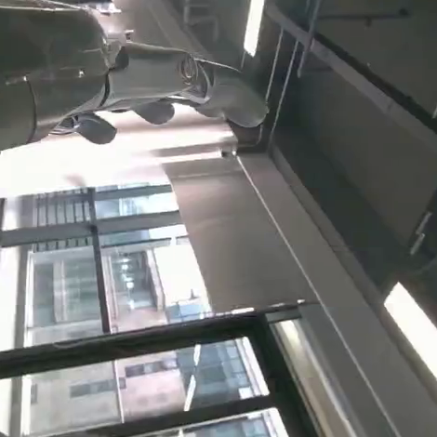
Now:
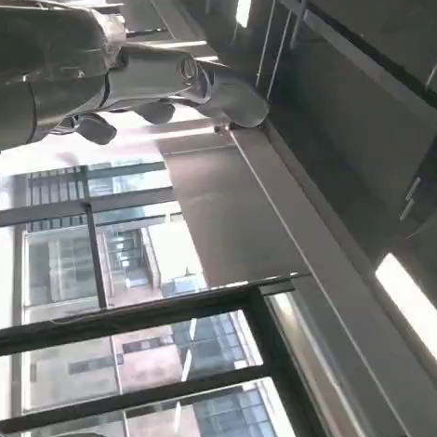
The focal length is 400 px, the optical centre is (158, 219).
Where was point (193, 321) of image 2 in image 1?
[198, 346]
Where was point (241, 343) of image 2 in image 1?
[246, 369]
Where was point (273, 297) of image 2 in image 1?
[280, 325]
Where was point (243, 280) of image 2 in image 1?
[248, 306]
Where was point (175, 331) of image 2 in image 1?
[179, 355]
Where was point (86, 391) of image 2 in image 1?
[87, 418]
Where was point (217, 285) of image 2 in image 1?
[222, 311]
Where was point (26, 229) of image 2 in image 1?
[32, 249]
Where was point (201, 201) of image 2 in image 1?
[207, 225]
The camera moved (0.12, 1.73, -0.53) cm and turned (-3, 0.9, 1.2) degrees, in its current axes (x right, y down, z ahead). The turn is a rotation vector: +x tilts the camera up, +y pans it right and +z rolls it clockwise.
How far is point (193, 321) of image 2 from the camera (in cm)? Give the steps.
Same point in image 1: (198, 346)
Lens distortion: small
Without the rotation = (198, 346) rotated by (3, -0.9, -1.2) degrees = (194, 322)
Parallax in x = 194 - 193 = 1 px, too small to triangulate
Depth by eye: about 294.3 cm
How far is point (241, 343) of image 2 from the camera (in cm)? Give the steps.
Same point in image 1: (246, 369)
Lens distortion: small
Without the rotation = (246, 369) rotated by (3, -0.9, -1.2) degrees = (241, 343)
Parallax in x = 241 - 241 = 0 px, too small to triangulate
Depth by eye: about 281.0 cm
